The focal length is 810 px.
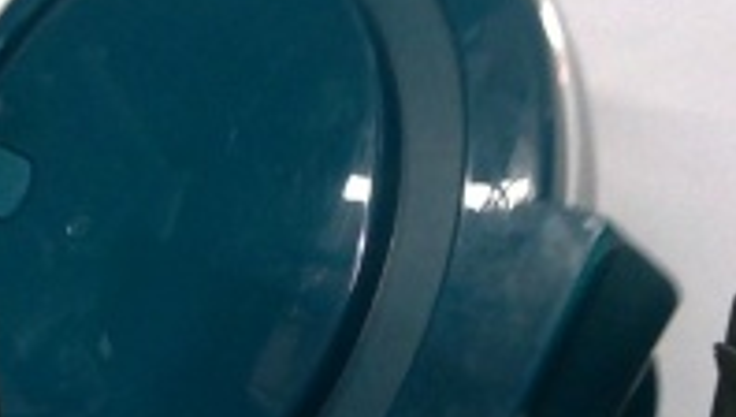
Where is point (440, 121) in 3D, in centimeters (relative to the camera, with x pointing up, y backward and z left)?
(1.0, -9.7, -0.8)

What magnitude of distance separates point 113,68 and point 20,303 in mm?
42

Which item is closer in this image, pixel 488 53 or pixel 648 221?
pixel 488 53

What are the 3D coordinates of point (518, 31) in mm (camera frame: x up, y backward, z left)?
(20, -96, -17)

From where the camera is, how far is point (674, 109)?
15.9cm

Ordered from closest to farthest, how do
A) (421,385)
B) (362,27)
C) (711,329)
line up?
(421,385) → (362,27) → (711,329)

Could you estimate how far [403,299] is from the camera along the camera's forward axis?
9.1 cm

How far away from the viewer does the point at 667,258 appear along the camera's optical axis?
0.149m

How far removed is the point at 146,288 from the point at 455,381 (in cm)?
4.9

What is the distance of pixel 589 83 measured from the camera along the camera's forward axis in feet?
0.558

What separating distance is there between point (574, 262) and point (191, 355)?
1.95 inches

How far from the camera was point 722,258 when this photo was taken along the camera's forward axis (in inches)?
5.67

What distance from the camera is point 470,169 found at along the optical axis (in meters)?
0.092

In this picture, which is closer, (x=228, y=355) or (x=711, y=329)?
(x=228, y=355)

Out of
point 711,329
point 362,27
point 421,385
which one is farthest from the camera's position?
point 711,329

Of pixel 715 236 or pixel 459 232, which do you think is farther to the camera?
pixel 715 236

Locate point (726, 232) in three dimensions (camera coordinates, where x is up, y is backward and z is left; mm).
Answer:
(-5, -145, -61)

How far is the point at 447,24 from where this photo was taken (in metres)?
0.102

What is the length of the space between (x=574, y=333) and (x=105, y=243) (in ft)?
0.233

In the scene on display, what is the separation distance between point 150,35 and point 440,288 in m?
0.070

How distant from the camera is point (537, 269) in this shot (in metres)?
0.082

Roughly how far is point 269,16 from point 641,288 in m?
0.064

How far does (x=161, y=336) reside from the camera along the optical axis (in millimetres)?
106
